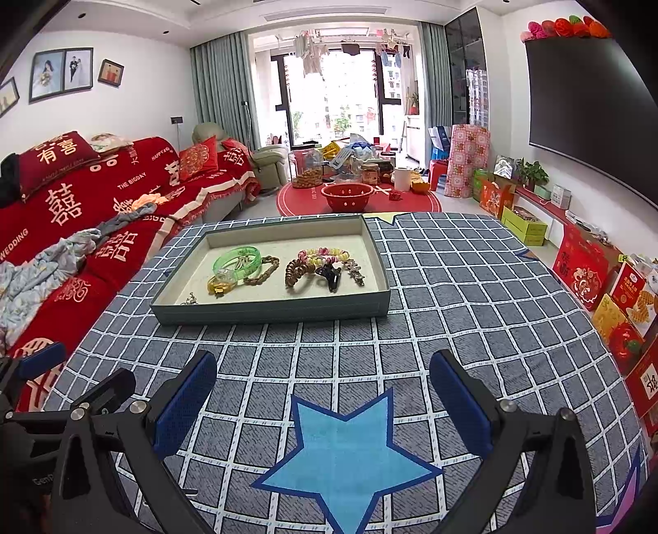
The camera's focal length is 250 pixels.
Need to know if the surface at (158, 406) is further from the camera than the shallow teal tray near (271, 310).
No.
What distance is the surface at (158, 198) from the camera at? Use a full sentence.
In camera coordinates, the surface at (158, 198) has a depth of 1.27m.
Which is farther away in this picture, the surface at (377, 70) or the surface at (218, 159)? Use a full sentence.
Measured from the camera, the farther of the surface at (377, 70) and the surface at (218, 159) is the surface at (377, 70).
whats closer to the camera the surface at (477, 123) or the surface at (220, 375)
Use a full sentence.
In the depth comparison of the surface at (477, 123) and the surface at (220, 375), the closer one is the surface at (220, 375).
At what distance from the camera does the surface at (170, 100) appear? Use a full sentence.
The surface at (170, 100) has a depth from the camera of 1.98m.
